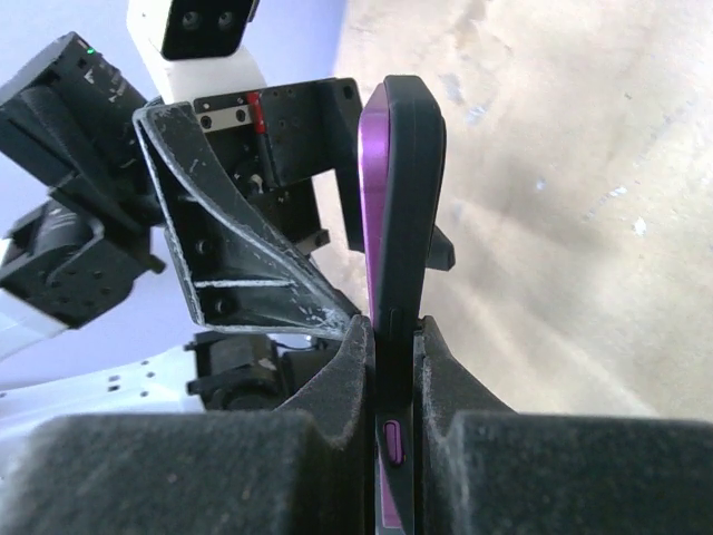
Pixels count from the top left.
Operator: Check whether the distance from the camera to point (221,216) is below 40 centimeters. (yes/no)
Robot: Yes.
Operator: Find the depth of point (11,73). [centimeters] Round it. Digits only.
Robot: 54
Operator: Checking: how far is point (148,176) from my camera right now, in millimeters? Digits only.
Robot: 293
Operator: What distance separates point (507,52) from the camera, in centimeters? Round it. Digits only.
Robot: 30
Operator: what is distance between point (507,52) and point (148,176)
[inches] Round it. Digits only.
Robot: 9
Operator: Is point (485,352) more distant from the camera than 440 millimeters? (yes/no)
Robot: No.
